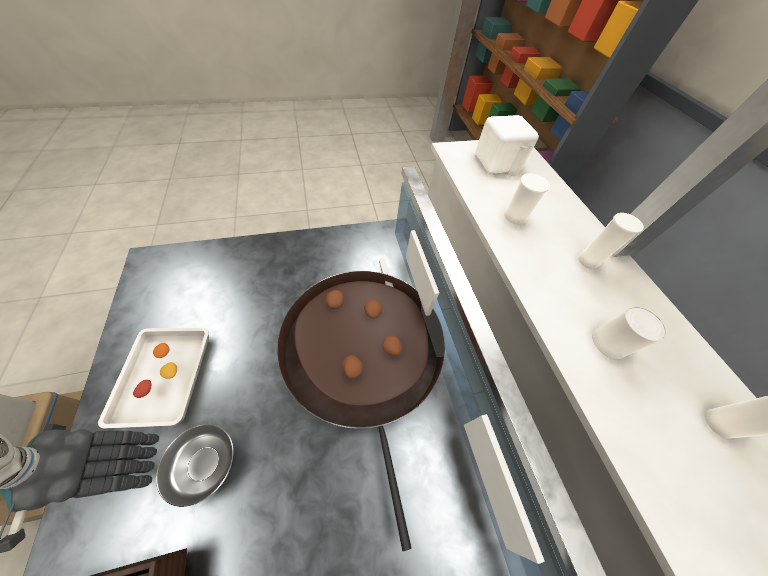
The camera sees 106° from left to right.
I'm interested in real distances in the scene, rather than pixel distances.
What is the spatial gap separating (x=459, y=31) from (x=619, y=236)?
2446 millimetres

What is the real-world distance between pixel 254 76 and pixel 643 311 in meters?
4.227

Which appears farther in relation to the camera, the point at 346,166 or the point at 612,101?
the point at 346,166

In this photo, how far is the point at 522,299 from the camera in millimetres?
1259

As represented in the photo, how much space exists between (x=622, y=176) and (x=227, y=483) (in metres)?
2.859

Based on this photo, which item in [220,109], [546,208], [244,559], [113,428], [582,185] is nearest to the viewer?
[244,559]

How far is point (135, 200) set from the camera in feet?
8.147

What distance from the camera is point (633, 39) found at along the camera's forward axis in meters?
1.419

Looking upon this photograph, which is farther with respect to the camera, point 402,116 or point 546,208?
point 402,116

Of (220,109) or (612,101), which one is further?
(220,109)

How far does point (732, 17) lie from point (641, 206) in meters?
1.266

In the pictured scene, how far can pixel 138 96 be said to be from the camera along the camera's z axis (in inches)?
128.61

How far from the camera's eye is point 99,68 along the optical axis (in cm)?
300.5

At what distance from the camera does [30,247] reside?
2.139m

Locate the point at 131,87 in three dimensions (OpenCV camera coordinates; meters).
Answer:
(-2.799, -2.223, 3.188)

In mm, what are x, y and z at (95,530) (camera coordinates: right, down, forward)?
(-690, 580, 688)

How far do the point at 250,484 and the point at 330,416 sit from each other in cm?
25.5

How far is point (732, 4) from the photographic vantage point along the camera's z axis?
149.4 centimetres

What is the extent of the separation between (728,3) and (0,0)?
534.8 centimetres

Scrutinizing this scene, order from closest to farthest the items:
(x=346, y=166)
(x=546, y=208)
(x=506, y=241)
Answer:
(x=506, y=241) < (x=546, y=208) < (x=346, y=166)

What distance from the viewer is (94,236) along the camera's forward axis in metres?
2.237

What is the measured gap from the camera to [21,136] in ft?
9.395

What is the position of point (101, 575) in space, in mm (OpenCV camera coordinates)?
(-554, 564, 564)
